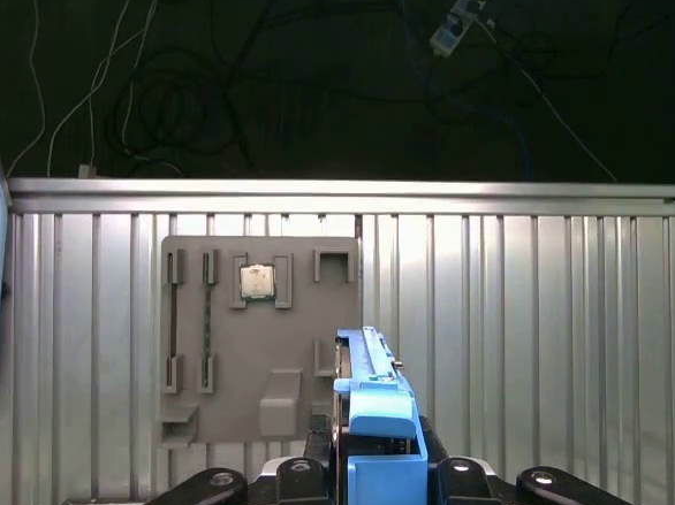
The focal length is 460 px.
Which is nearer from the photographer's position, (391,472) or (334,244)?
(391,472)

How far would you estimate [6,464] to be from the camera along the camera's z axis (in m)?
0.47

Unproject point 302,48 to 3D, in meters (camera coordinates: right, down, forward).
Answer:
(-0.102, -0.594, 1.332)

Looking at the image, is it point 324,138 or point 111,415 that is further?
point 324,138

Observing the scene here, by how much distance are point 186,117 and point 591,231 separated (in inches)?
45.17

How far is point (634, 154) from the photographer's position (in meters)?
1.36

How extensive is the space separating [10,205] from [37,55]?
1.12 meters

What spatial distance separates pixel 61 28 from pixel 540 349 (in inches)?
59.41

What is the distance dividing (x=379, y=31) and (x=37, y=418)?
4.170 feet

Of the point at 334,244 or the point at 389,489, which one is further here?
the point at 334,244

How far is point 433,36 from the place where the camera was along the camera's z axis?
4.416 feet

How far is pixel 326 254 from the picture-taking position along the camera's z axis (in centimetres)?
47.1

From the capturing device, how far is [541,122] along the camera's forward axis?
1355 mm

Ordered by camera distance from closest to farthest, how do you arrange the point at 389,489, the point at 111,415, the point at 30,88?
the point at 389,489
the point at 111,415
the point at 30,88

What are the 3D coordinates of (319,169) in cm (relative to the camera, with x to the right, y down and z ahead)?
(-5.1, -24.1, 132.9)

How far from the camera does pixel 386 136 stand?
1337 millimetres

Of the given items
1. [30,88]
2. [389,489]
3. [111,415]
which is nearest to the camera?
[389,489]

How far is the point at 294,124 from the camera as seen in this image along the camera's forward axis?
4.359ft

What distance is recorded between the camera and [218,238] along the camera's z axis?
0.48 m

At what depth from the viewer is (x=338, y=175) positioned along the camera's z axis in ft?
4.37

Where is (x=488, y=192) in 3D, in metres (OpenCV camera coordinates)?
(0.169, -0.067, 0.503)

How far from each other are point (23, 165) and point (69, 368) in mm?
1088

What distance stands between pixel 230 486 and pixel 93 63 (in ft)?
4.98
